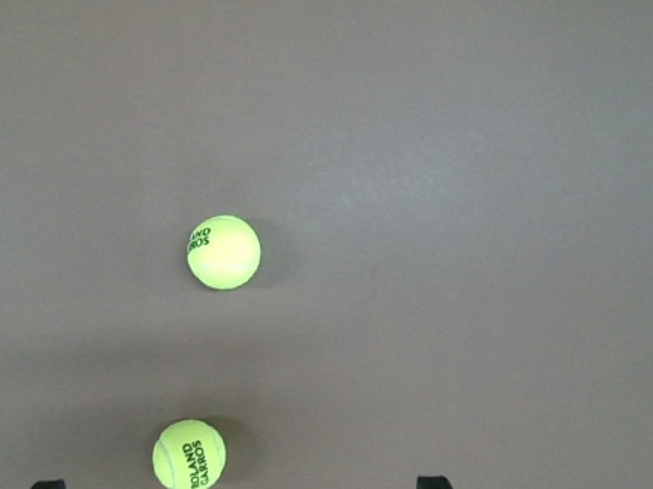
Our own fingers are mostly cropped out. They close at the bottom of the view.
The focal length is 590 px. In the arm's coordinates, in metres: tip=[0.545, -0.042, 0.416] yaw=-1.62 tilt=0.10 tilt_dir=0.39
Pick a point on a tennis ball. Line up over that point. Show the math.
Tennis ball: pixel (188, 453)
Going straight down, the gripper lands at: (285, 321)
Offset right in the image ≈ -0.087 m
Offset up in the image ≈ -0.112 m
Image right, in the arm's axes = (cos(yaw), sin(yaw)) = (cos(-1.62), sin(-1.62)) = (-0.049, -0.999)
Image up, in the arm's axes = (-sin(yaw), cos(yaw)) = (0.999, -0.049)
Move = offset right · image right + offset up · image up = -0.087 · (-0.049, -0.999) + (-0.112) · (0.999, -0.049) = (-0.108, 0.092) m
Goal = tip + move = (0.545, -0.042) + (-0.108, 0.092) = (0.437, 0.050) m
Distance to move = √((-0.108)² + 0.092²) = 0.142 m
Lined up before moving (within 0.02 m)? 0.142 ≥ 0.02, so no
